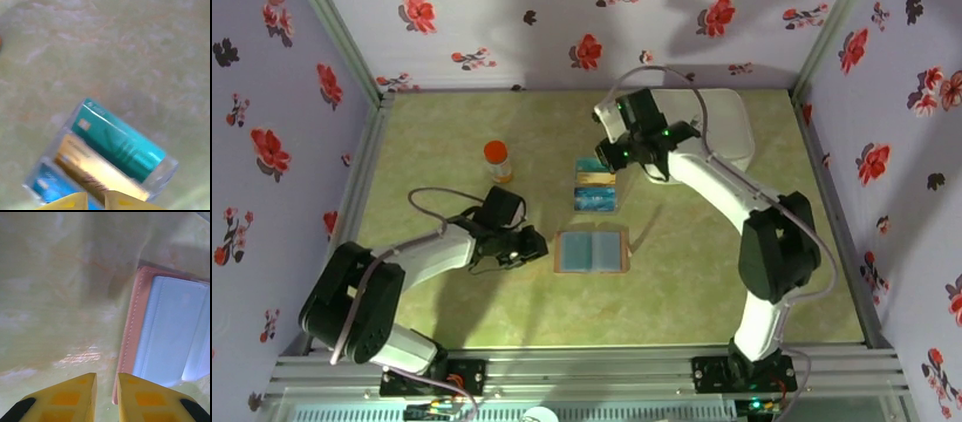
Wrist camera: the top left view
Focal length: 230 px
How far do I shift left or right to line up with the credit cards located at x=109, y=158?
right 0.014 meters
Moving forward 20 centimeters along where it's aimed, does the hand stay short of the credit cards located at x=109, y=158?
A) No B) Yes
A
